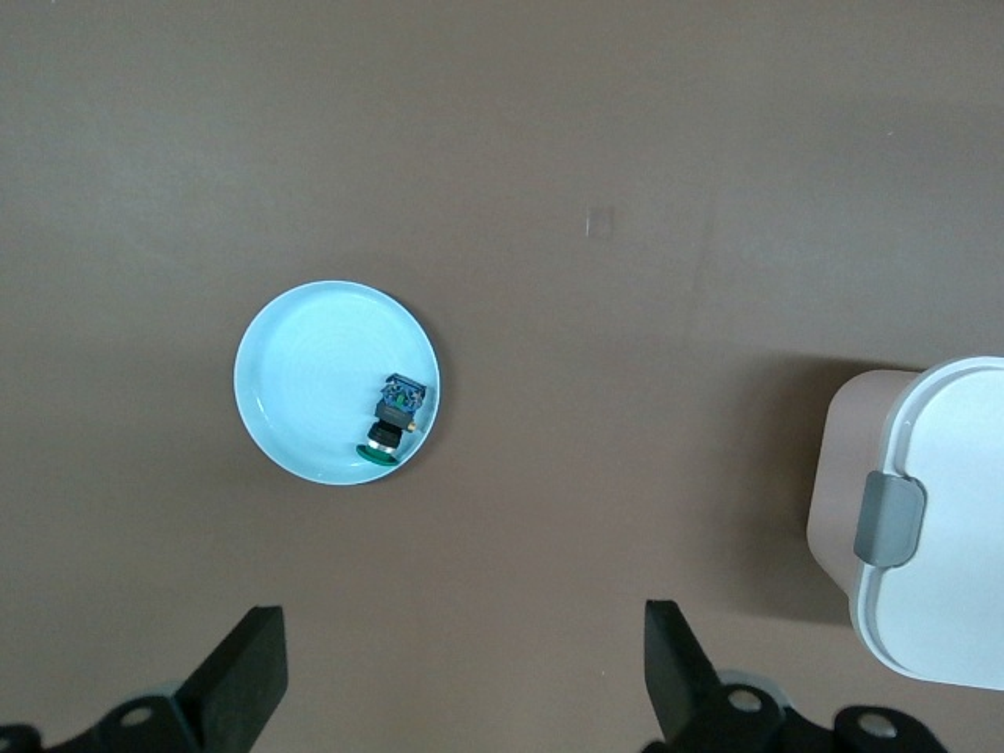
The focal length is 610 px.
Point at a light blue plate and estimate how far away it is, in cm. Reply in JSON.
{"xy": [319, 352], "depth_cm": 55.0}
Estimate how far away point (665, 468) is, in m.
0.563
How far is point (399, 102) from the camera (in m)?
0.522
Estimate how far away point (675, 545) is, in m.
0.572
